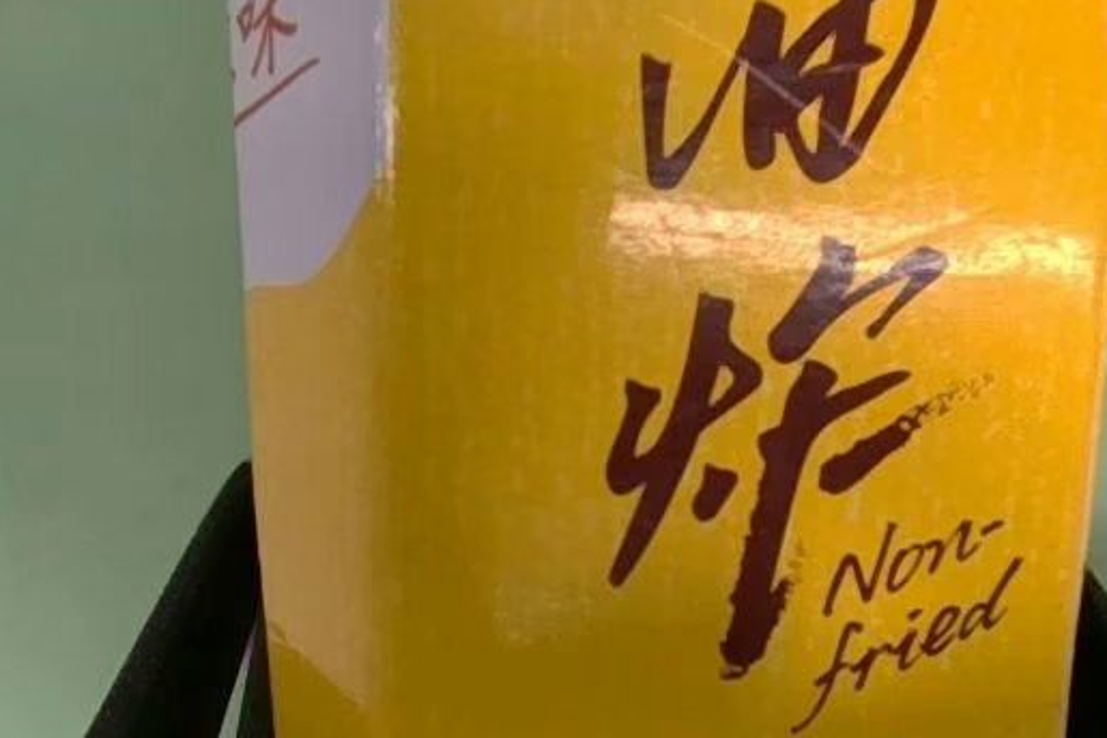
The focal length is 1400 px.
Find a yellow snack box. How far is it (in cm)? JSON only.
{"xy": [680, 11], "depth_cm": 6.8}
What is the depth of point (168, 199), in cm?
15.6
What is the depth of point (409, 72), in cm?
6.6
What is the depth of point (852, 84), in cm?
7.2
